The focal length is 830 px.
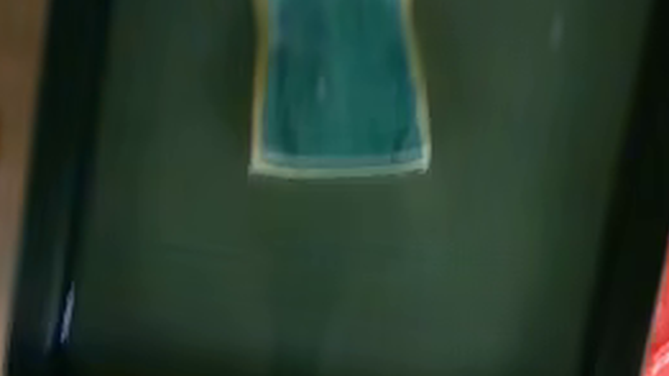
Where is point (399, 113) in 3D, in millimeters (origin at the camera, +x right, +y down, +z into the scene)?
(20, -22, 249)

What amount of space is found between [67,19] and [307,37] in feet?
0.22

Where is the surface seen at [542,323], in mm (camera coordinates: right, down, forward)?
(73, 47, 282)

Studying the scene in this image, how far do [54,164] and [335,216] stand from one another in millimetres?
87

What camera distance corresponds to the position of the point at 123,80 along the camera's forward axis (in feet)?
0.89

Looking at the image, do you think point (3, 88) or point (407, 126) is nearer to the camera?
point (407, 126)

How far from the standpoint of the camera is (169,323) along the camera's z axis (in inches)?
11.06

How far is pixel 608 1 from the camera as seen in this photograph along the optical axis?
0.27m

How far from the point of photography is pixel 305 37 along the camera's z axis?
0.25 m

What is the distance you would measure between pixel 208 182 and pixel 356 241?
0.170ft

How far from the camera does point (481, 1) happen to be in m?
0.27

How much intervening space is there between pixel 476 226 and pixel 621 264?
5.1 centimetres

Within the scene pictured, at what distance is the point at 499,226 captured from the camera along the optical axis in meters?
0.28

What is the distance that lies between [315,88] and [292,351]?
0.302ft

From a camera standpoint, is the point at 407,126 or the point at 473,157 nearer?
the point at 407,126

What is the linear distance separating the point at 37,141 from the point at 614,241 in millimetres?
183

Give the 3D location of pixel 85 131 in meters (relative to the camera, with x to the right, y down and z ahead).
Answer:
(-0.076, -0.017, 0.268)

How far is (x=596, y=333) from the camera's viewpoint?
27.8cm

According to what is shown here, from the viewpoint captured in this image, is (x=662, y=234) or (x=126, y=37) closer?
(x=662, y=234)

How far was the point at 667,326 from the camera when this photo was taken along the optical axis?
0.935 feet

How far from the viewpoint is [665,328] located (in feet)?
0.94
